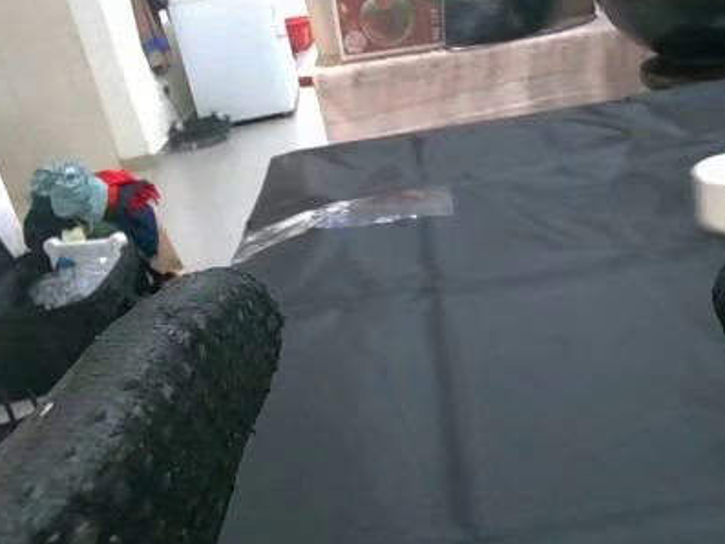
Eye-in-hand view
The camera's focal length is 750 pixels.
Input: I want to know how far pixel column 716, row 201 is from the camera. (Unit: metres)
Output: The camera is 0.416 metres from pixel column 716, row 201.
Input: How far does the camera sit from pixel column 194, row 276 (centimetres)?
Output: It's about 9.3 centimetres away.
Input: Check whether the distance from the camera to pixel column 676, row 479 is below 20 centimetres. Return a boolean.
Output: False
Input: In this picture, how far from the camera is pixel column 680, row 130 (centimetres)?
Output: Looks like 60.8 centimetres.
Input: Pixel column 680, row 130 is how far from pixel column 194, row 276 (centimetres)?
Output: It comes to 60.6 centimetres.
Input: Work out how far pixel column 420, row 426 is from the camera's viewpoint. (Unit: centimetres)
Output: 33.6 centimetres.
